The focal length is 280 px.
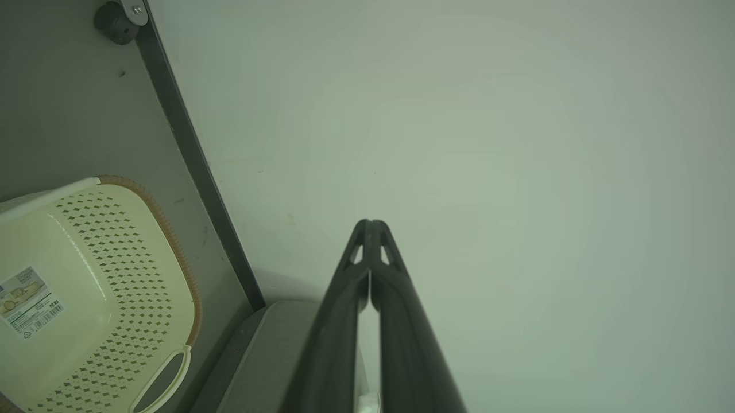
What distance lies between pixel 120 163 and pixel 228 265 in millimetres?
381

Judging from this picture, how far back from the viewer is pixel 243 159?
2.017 feet

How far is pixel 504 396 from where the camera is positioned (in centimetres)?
96.8

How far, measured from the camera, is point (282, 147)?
590mm

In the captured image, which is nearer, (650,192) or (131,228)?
(131,228)

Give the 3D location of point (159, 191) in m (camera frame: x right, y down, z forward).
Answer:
(-0.436, -0.056, 0.563)

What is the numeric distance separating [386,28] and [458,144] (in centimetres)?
24.4

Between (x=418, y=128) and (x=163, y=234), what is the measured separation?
471mm

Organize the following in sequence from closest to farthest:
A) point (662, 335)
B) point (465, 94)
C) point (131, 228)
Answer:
1. point (131, 228)
2. point (465, 94)
3. point (662, 335)

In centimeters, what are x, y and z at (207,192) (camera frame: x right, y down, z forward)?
(-39.1, -6.4, 66.2)

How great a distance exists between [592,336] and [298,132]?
95.7 centimetres

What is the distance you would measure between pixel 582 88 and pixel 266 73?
0.569 metres

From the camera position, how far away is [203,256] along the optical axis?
0.684 meters

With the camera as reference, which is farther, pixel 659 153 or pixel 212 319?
pixel 212 319

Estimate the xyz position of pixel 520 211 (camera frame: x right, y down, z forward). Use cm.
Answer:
(32.9, -1.6, 60.1)

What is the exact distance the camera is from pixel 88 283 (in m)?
0.418

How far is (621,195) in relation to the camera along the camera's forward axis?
0.550 meters

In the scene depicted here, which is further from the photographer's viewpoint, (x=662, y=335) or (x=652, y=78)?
(x=662, y=335)

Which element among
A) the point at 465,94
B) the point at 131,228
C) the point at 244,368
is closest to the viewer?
the point at 131,228

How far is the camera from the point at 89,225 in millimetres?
391

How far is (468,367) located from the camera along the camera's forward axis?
0.901 metres

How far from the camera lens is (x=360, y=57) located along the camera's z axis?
1.596 feet

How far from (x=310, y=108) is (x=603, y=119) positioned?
54.3 cm
